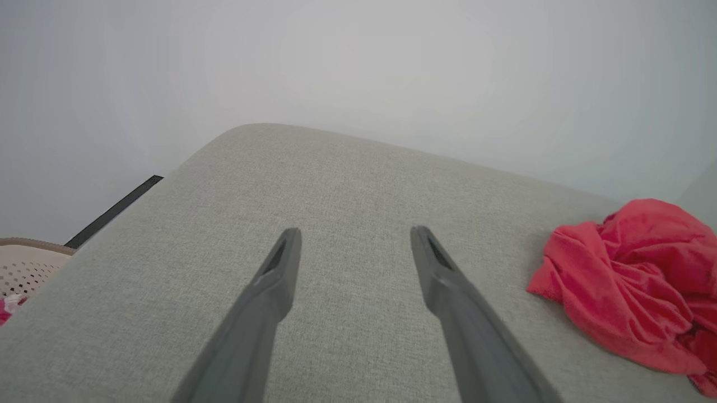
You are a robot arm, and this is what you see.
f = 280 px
(1) which of the garment at pixel <633, 290> and the spot at <120, 157> does the camera see from farther away
Solution: The spot at <120, 157>
(2) Say whether the spot at <282, 159> sits closer to the lens than the spot at <494, 152> does. Return a boolean.
Solution: True
(3) Where along the depth axis is the spot at <218, 35>, counting from the camera? In inches, please.
Solution: 22 inches
